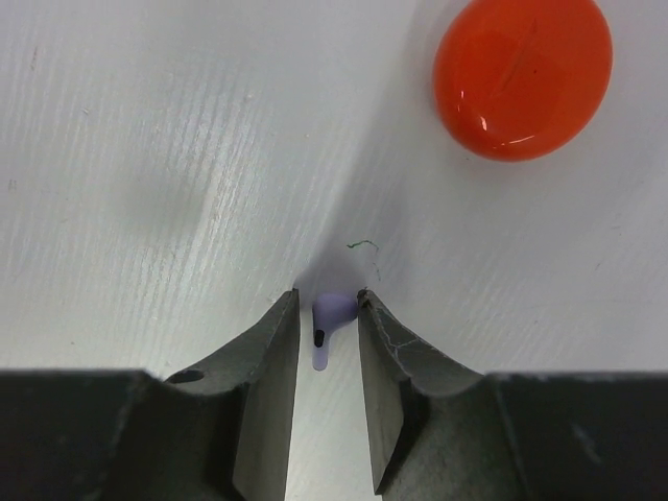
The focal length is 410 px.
(1) Taking depth into account, what's the distance between the spot at [483, 197] and the spot at [340, 132]?
Solution: The real-world distance between the spot at [483, 197] and the spot at [340, 132] is approximately 5.4cm.
(2) How far is the spot at [631, 153] from the spot at [644, 227]?
Solution: Going straight from the spot at [631, 153] to the spot at [644, 227] covers 2.7cm.
(3) Depth reading at the spot at [617, 207]?
Solution: Relative to the camera, the spot at [617, 207] sits at a depth of 13.9cm.
(4) More than 23cm between the camera and the spot at [62, 272]?
Solution: No
(5) Camera-to-spot at [631, 153] range?
Solution: Seen from the camera, the spot at [631, 153] lies at a depth of 13.4cm.
(6) Roughly how far is the spot at [631, 90] from the spot at [617, 207] in the actual scene?
Solution: The spot at [631, 90] and the spot at [617, 207] are 3.8cm apart.
